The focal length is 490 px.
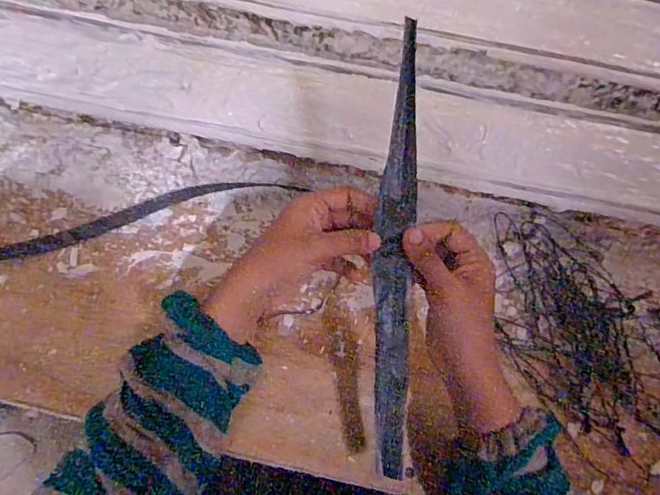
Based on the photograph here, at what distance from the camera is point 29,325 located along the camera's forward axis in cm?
43.2

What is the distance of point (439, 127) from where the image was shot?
500mm

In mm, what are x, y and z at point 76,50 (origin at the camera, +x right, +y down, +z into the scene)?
(-267, -208, 512)

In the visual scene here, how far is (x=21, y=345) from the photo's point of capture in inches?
16.69

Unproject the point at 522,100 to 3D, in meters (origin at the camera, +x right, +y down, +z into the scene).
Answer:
(0.216, -0.165, 0.548)

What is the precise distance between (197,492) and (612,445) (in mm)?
349

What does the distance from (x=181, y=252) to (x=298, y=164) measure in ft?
0.510

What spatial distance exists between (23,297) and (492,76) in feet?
1.854

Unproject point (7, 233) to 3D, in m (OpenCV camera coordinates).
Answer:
(-0.309, -0.014, 0.467)

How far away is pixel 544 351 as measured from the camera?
1.489ft

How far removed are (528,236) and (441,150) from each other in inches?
5.06

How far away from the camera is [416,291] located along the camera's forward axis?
1.225 ft

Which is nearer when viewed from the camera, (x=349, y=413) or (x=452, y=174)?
(x=349, y=413)

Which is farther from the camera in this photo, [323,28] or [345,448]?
[323,28]

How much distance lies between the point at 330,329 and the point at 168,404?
6.08 inches

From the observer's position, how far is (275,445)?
1.303 feet

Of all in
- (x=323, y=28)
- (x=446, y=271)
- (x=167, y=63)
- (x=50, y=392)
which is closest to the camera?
(x=446, y=271)

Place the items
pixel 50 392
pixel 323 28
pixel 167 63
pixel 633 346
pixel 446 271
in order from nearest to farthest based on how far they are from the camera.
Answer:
pixel 446 271
pixel 50 392
pixel 633 346
pixel 167 63
pixel 323 28

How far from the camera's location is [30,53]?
50.9cm

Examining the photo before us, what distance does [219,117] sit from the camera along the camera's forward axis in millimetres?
497

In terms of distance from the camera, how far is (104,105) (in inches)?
19.71

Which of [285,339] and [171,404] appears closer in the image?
[171,404]

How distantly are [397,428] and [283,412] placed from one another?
0.100 m
